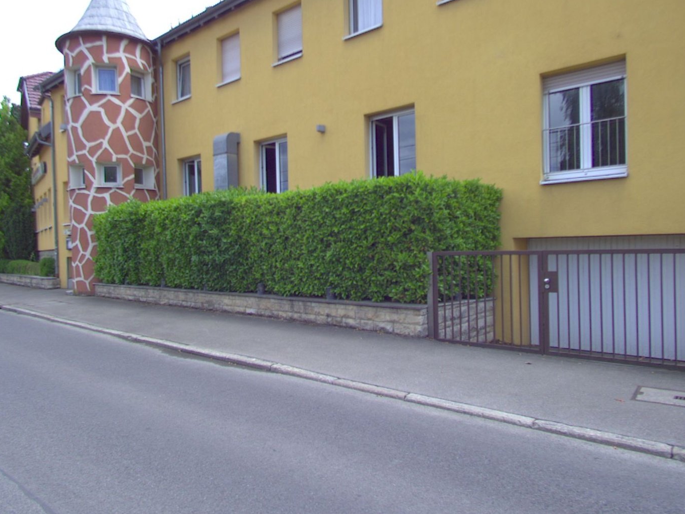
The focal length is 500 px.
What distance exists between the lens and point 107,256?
14.8 meters

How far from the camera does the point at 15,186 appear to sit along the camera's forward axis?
80.5ft

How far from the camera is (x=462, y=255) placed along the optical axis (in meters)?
7.78

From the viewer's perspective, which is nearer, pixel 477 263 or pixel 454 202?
pixel 454 202

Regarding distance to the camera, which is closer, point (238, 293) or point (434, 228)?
point (434, 228)

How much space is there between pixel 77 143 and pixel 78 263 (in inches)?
148

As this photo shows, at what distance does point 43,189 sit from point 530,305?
21.0 m

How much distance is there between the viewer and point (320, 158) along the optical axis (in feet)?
41.2

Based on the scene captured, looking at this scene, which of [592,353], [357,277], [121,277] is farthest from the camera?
[121,277]

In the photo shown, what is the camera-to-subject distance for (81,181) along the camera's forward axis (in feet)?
52.6

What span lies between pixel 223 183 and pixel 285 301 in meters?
5.71

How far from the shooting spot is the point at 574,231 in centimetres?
910

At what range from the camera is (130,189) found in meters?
15.8

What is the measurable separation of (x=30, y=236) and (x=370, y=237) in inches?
893

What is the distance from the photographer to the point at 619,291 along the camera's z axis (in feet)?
29.9

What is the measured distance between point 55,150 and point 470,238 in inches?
673

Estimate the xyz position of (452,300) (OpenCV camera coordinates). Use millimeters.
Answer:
(1840, 710, 8685)

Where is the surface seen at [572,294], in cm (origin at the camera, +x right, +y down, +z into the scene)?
(423, 68, 967)

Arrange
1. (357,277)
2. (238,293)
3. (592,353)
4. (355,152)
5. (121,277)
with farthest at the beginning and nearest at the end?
(121,277) → (355,152) → (238,293) → (592,353) → (357,277)

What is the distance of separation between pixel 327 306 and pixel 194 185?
986 cm

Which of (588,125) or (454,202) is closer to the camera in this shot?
(454,202)

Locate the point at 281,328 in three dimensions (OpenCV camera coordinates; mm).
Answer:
(-1130, 1279, 9144)

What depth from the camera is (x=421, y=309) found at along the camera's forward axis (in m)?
7.99
